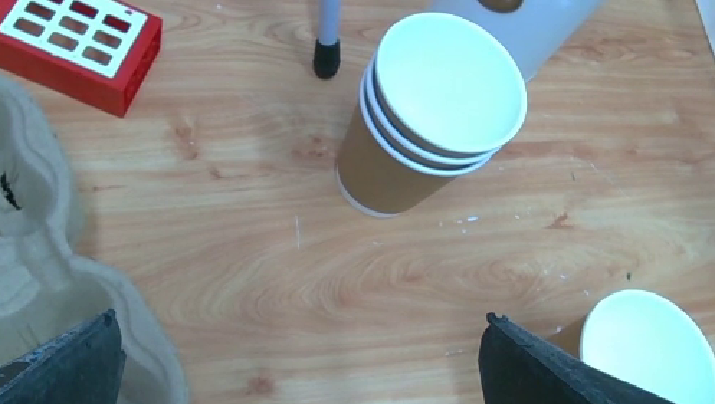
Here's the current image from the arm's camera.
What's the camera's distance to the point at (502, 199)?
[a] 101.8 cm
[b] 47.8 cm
b
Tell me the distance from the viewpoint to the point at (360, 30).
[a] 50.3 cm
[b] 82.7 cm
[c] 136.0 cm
a
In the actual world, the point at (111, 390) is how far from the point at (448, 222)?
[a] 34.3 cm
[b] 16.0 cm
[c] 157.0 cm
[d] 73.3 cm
a
